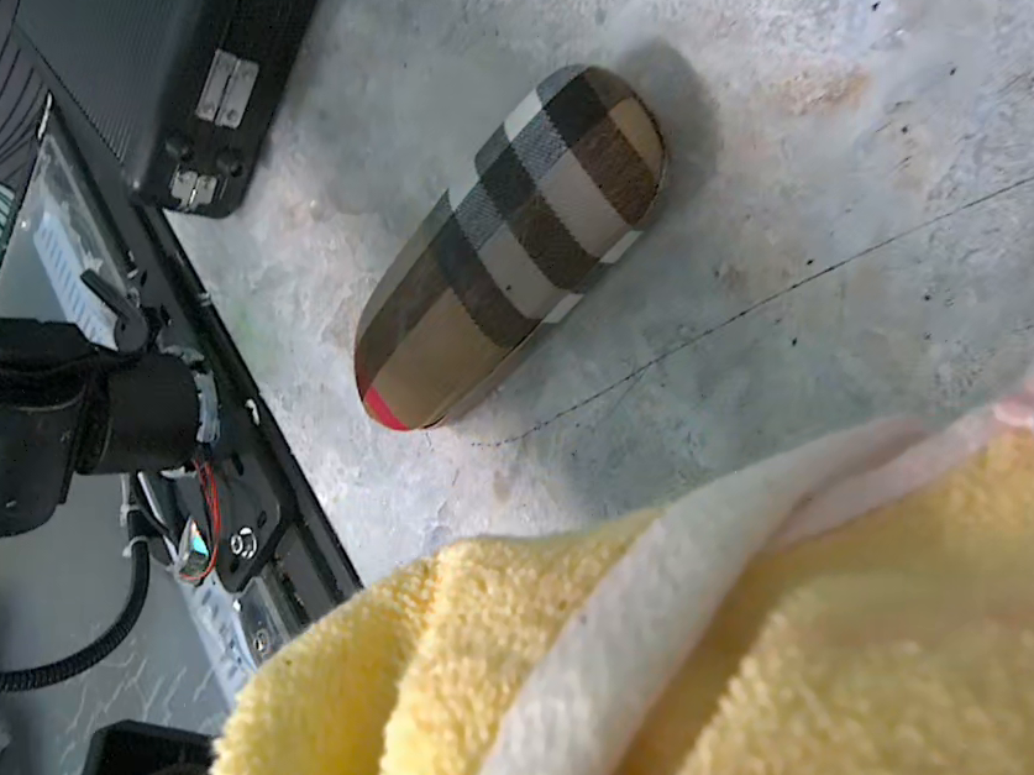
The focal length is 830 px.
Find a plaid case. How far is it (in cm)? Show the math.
Pixel: (515, 244)
Edges: (368, 412), (639, 99)
Size in the image = sqrt((639 - 368)^2 + (412 - 99)^2) = 414 px
True size ≈ 15.5 cm
Distance = focal length * true size / size in the image = 830 * 15.5 / 414 = 31.1 cm
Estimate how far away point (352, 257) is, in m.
0.407
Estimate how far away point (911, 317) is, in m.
0.245
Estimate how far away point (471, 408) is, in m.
0.350
